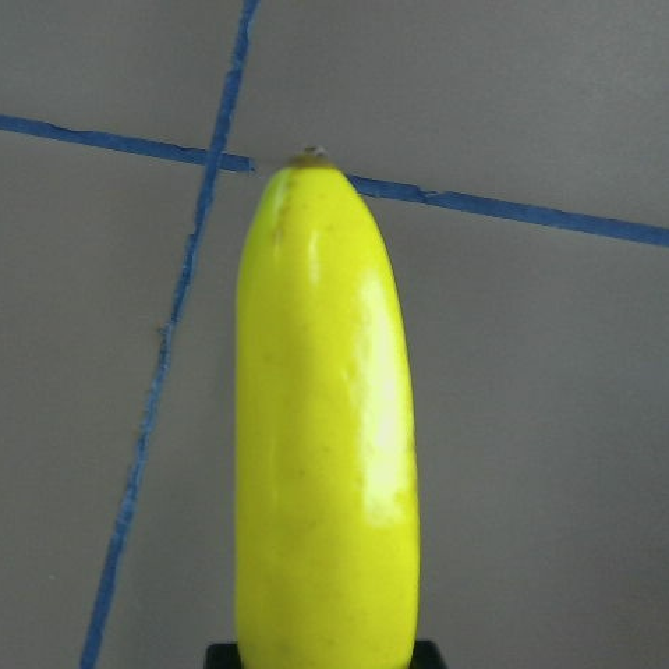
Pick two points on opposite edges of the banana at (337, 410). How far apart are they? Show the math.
True span: about 3.7 cm
Opposite edges: (236, 410), (411, 410)
Span in pixels = 411 - 236 = 175 px
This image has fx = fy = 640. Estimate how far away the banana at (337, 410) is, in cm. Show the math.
Depth = focal length * true span / span in pixels = 640 * 3.7 / 175 = 13.5 cm
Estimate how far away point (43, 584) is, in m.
0.382
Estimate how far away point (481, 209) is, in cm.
36.4
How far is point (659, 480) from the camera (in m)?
0.333
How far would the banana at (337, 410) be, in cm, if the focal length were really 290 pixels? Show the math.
Depth = focal length * true span / span in pixels = 290 * 3.7 / 175 = 6.1 cm
